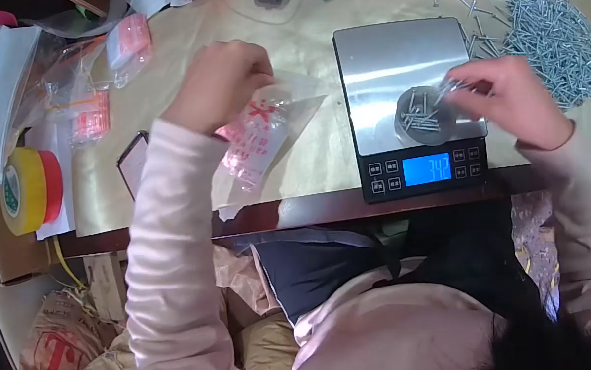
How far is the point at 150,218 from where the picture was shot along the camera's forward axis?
0.23 m

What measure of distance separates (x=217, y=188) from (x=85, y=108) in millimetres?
295

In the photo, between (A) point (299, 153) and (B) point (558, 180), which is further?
(A) point (299, 153)

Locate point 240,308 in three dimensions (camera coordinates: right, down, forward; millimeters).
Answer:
(-183, 382, 891)

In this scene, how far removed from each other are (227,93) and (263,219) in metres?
0.21

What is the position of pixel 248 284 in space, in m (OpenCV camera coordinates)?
(-0.098, 0.195, 0.577)

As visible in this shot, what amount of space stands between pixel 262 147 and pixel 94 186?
0.34 metres

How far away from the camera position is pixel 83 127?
0.43 metres

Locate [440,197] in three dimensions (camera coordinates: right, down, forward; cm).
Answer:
(18.0, 1.4, 34.9)

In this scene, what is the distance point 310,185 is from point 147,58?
0.33 metres

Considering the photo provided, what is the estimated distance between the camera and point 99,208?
1.473 feet

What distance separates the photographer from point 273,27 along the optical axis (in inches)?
15.50

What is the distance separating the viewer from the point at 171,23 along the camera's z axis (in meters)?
0.43

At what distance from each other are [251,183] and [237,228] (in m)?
0.07

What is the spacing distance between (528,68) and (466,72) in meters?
0.06

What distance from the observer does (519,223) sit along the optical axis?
76.7 cm

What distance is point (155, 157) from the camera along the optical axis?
0.738 ft

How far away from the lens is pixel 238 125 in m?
0.34

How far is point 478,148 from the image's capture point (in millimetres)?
323
